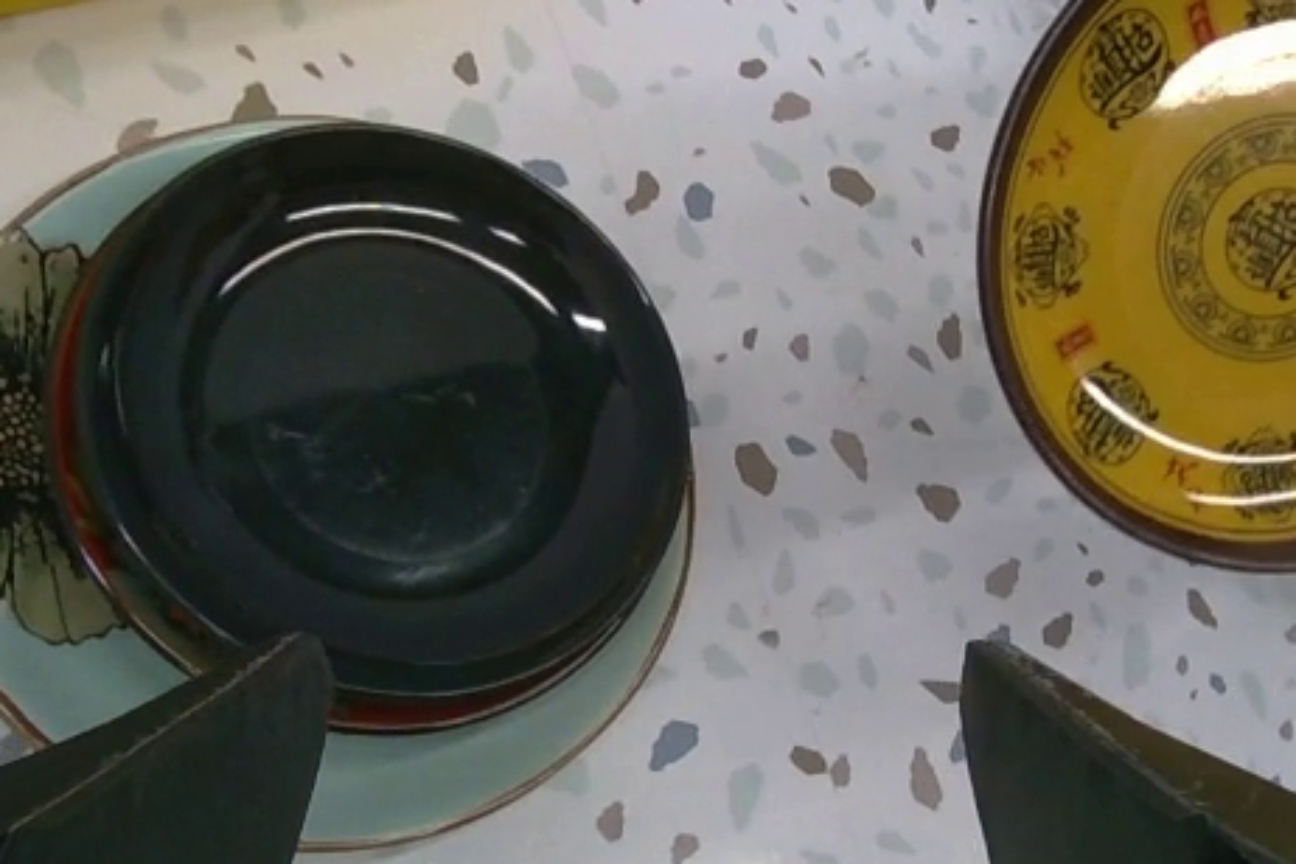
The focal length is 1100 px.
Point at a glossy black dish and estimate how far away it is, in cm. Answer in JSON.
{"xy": [377, 391], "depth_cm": 27.4}
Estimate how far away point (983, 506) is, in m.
0.413
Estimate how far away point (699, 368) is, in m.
0.371
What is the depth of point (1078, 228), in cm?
24.0
